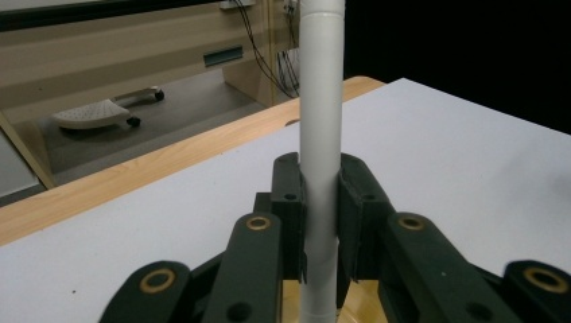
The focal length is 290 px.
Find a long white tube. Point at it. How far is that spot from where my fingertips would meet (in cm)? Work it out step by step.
Where the fingertips would meet: at (310, 180), depth ~ 11.4 cm
Long white tube: at (322, 23), depth ~ 8.1 cm
Ahead = object depth - fingertip depth = 8.1 - 11.4 = -3.3 cm
Right of the fingertips ~ 0.1 cm
Down from the fingertips ~ -4.6 cm
Total distance = sqrt(ahead**2 + right**2 + down**2) = sqrt((-3.3)**2 + 0.1**2 + (-4.6)**2) = 5.7 cm
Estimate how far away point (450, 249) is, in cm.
6.1
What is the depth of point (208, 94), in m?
1.99
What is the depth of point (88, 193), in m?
0.36
